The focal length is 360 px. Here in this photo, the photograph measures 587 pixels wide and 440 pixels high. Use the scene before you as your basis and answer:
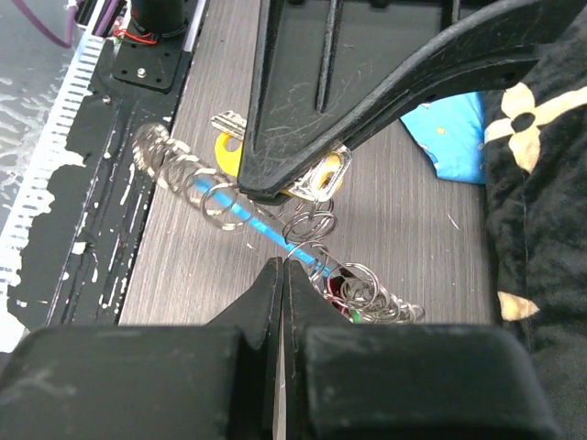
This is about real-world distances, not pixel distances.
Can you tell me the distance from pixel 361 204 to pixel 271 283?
358mm

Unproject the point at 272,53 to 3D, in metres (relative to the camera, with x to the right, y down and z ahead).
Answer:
(-0.006, -0.060, 0.126)

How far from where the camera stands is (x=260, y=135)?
122mm

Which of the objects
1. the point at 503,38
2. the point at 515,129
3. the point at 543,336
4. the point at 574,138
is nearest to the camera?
the point at 503,38

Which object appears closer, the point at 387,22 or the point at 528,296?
the point at 387,22

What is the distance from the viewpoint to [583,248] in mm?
352

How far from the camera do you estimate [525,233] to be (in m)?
0.405

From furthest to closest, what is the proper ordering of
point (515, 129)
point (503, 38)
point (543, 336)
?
1. point (515, 129)
2. point (543, 336)
3. point (503, 38)

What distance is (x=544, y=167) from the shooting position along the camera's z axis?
0.404 meters

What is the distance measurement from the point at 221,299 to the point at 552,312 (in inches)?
13.29

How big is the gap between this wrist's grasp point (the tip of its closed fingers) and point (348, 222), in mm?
304

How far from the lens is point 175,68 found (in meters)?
0.445

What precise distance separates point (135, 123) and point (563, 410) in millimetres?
514

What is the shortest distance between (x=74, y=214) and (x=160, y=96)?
17.1 centimetres

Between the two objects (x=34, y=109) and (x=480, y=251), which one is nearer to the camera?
(x=34, y=109)

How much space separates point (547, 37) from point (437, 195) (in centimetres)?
37.8

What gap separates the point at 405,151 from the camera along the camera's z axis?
1.613ft

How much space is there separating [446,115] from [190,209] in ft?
1.234

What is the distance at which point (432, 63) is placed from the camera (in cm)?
11.7

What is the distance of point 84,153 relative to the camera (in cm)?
39.5

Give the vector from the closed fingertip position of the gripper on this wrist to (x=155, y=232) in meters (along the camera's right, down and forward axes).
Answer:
(-0.142, -0.009, 0.241)

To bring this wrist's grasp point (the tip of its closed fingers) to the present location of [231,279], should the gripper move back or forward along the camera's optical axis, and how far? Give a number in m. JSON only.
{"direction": "forward", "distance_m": 0.244}

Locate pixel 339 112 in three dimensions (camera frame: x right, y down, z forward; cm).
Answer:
(1.7, -3.7, 12.0)

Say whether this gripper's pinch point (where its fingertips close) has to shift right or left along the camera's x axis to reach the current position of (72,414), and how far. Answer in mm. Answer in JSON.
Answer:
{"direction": "left", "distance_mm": 16}

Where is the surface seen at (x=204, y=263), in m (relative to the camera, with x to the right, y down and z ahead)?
(-0.092, 0.043, 0.392)

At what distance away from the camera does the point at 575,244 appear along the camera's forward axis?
360 millimetres

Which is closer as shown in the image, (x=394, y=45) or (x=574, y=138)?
(x=394, y=45)
